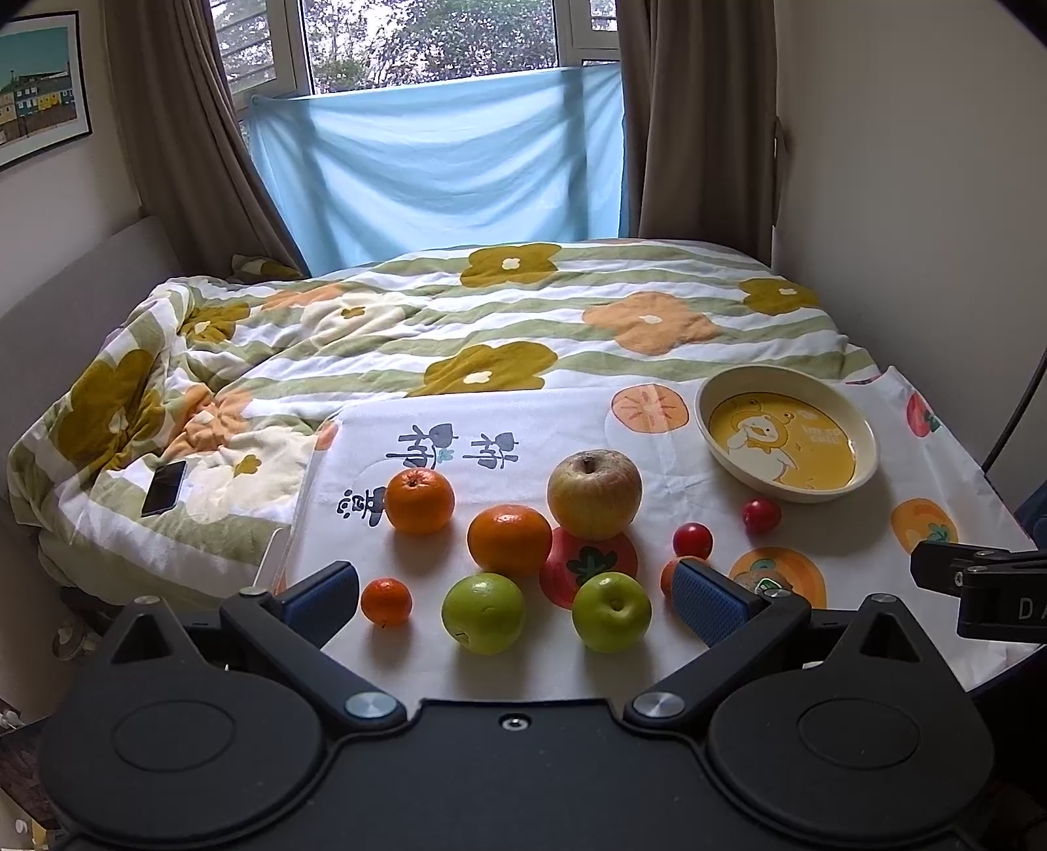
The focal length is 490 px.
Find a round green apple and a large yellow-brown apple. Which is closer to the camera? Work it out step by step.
Round green apple: pixel (481, 613), depth ~ 29.9 cm
Large yellow-brown apple: pixel (594, 491), depth ~ 35.0 cm
Comparison: 29.9 < 35.0
Answer: round green apple
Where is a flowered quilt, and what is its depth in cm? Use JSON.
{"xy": [230, 380], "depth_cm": 100.2}
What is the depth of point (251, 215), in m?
1.394
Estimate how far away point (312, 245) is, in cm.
158.9
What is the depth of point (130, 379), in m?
0.781
